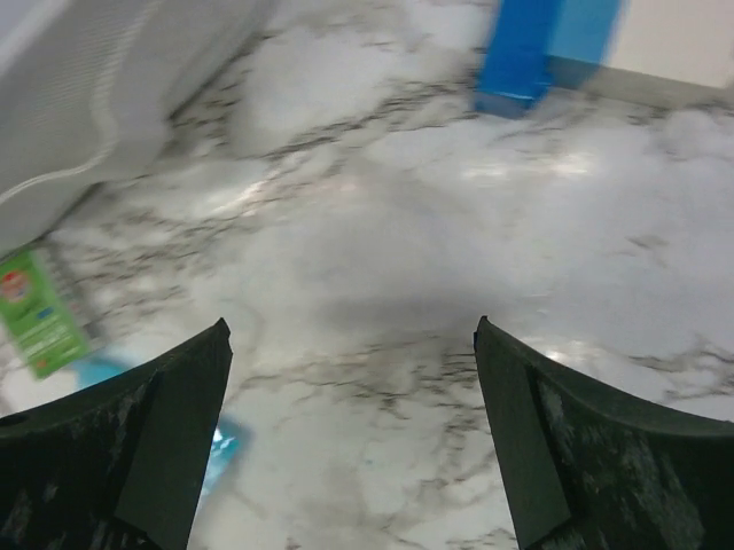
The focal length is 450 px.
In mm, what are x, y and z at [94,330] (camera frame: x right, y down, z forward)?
(-142, 27, 230)

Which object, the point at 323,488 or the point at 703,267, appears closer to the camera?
the point at 703,267

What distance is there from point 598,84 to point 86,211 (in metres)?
0.23

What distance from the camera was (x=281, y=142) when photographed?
200mm

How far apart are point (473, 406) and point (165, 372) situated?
0.464 feet

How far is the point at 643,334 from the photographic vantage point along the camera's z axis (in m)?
0.19

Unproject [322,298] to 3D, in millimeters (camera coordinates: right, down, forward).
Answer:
(-22, 10, 207)

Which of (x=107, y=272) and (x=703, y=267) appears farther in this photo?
(x=107, y=272)

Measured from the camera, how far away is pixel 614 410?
0.251 ft

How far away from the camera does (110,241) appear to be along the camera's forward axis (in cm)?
22.1

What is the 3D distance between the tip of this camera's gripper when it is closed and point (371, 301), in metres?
0.06

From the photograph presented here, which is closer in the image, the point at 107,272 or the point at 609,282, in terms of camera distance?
the point at 609,282

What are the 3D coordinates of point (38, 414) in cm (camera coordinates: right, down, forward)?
(-6.0, 2.5, 8.1)

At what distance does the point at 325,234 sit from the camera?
20.3 cm

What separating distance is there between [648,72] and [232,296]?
187mm

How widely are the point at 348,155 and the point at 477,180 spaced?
0.06 m

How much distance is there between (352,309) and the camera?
0.21 metres

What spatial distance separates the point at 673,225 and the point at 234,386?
0.21m

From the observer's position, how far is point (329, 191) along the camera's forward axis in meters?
0.20

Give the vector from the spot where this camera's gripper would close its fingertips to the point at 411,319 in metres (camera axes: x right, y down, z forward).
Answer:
(0.024, -0.001, 0.053)

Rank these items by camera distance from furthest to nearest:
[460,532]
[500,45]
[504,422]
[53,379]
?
[53,379] → [460,532] → [500,45] → [504,422]

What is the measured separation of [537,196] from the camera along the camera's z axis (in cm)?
18.6

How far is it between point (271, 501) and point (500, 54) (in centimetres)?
22.5

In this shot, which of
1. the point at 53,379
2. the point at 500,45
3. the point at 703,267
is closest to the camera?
the point at 500,45

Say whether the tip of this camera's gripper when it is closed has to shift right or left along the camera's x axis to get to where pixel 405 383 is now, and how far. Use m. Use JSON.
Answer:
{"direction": "right", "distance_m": 0.022}

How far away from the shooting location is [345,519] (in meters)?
0.22

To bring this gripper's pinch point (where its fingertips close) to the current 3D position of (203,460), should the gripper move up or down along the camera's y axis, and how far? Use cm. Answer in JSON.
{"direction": "down", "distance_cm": 3.1}
